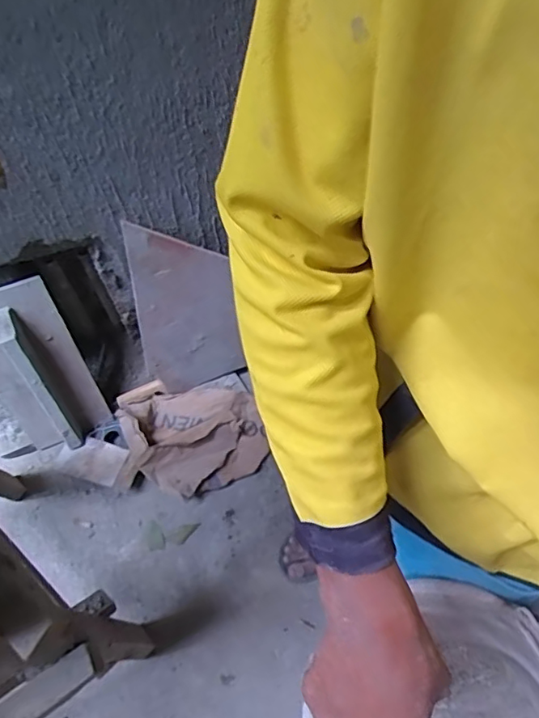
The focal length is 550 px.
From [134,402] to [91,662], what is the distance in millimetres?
644

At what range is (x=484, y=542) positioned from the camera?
0.40 metres

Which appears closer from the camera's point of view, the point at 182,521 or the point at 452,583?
the point at 452,583

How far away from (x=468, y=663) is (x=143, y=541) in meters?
0.76

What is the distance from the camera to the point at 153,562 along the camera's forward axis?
115.7 cm

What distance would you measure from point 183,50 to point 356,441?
0.60 meters

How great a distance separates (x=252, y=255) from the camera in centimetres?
29.7

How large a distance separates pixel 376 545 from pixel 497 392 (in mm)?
111

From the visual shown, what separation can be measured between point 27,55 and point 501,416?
62.7cm

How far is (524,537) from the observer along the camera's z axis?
0.38m

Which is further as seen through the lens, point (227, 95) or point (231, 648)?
point (231, 648)

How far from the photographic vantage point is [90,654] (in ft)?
2.18

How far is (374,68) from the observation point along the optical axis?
0.692 feet

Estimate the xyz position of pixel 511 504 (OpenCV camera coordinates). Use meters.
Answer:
(0.143, 0.086, 0.328)

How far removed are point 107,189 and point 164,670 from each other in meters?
0.90

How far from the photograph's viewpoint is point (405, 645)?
0.31 meters

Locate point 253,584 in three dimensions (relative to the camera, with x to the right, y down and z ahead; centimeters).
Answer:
(-3.2, 46.2, 113.3)

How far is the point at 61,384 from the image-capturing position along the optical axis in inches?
43.89

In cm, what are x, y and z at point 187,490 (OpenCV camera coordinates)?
(-17.4, 27.9, 117.2)

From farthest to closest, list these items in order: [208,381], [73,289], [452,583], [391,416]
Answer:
[208,381]
[73,289]
[452,583]
[391,416]

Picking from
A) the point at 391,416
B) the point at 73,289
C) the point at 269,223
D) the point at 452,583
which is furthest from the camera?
the point at 73,289

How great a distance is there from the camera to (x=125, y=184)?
33.37 inches

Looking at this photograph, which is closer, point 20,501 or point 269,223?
point 269,223
